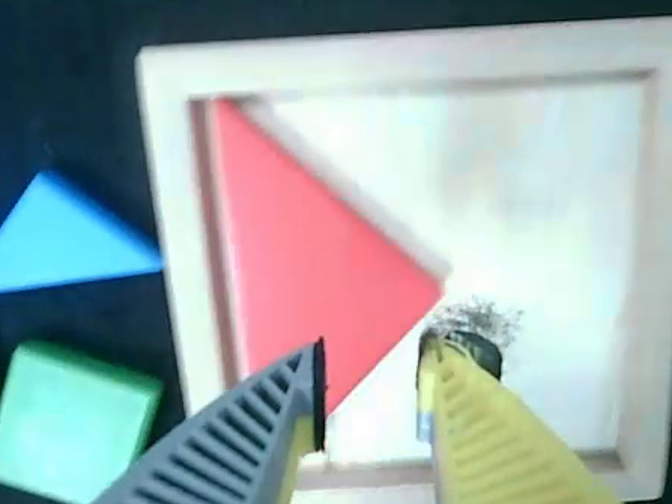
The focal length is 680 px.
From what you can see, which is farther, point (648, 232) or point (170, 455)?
point (648, 232)

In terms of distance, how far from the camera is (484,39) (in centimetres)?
14.4

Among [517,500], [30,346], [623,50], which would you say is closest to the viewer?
[517,500]

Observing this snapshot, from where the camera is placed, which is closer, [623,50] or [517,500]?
[517,500]

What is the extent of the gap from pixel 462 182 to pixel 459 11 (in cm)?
3.6

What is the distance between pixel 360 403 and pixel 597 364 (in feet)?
0.194

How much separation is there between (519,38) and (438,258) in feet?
0.167

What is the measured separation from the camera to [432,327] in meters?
0.164

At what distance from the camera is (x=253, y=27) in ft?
0.488

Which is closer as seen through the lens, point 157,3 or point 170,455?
point 170,455

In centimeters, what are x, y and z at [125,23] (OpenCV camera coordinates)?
(-4.5, -4.9, 14.9)

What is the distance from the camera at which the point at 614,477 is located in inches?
6.81

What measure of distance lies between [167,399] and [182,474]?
0.086 meters

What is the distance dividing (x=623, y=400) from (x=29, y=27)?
162mm

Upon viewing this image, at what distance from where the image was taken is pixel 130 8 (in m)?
0.148

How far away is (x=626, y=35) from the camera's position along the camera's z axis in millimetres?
142

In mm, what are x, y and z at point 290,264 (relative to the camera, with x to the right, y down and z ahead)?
(-11, 3, 160)

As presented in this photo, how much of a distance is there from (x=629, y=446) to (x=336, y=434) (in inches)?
2.93

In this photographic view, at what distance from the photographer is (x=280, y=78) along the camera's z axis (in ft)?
0.481

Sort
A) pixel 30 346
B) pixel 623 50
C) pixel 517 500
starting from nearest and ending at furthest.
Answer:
pixel 517 500 < pixel 623 50 < pixel 30 346

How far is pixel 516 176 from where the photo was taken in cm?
15.2

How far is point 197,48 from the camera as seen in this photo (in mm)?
147

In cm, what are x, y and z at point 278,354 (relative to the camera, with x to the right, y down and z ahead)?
(-1.4, 2.5, 16.7)
